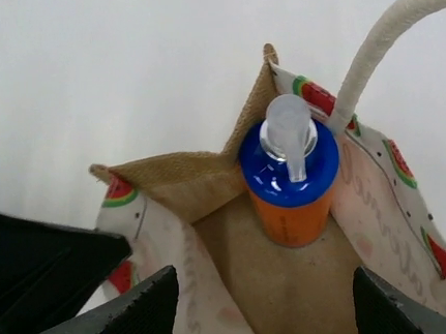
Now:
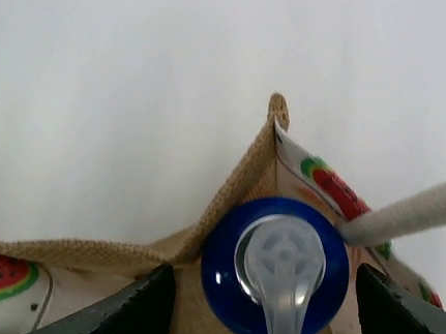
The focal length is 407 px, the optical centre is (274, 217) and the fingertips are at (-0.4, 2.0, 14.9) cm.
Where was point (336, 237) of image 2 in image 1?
[325, 129]
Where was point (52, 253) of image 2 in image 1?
[145, 170]
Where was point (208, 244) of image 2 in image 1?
[242, 152]
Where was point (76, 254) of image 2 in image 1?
[159, 170]
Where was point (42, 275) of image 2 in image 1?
[144, 190]
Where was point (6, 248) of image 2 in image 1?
[119, 169]
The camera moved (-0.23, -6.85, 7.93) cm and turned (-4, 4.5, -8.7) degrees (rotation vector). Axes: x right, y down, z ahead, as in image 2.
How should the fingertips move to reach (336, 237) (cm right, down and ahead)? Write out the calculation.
Match in image 1: (325, 129)
Lens distortion: small
With the camera's turn undone = (325, 129) rotated by (4, -4.5, 8.7) degrees = (308, 106)
Shift in y = 106 - 237 = -131 px
Pixels from centre = 106 - 217 = -111 px
Depth = (focal length * move down - pixels from centre * move ahead) / shift = (407 * (-6.85) - (-111) * 7.93) / (-131) = (-2787.95 - (-880.23)) / (-131) = -1907.72 / (-131) = 14.6 cm
Right of the camera = (x - centre x) * depth / focal length = (336 - 274) * 14.6 / 407 = 2.2 cm
Down from the camera = (y - centre y) * depth / focal length = (237 - 217) * 14.6 / 407 = 0.7 cm
Offset = (right, down, depth) - fingertips = (2.2, 0.7, 14.6) - (-0.4, 2.0, 14.9) = (2.6, -1.3, -0.3) cm
If I closed now, would that point be between the fingertips? maybe
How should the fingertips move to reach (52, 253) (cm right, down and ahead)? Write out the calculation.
Match in image 1: (145, 170)
Lens distortion: small
With the camera's turn undone = (145, 170) rotated by (4, -4.5, 8.7) degrees = (118, 117)
Shift in y = 117 - 253 = -136 px
Pixels from centre = 117 - 217 = -100 px
Depth = (focal length * move down - pixels from centre * move ahead) / shift = (407 * (-6.85) - (-100) * 7.93) / (-136) = (-2787.95 - (-793)) / (-136) = -1994.95 / (-136) = 14.7 cm
Right of the camera = (x - centre x) * depth / focal length = (52 - 274) * 14.7 / 407 = -8.0 cm
Down from the camera = (y - centre y) * depth / focal length = (253 - 217) * 14.7 / 407 = 1.3 cm
Offset = (right, down, depth) - fingertips = (-8.0, 1.3, 14.7) - (-0.4, 2.0, 14.9) = (-7.6, -0.7, -0.2) cm
If I closed now, would that point be between the fingertips? no
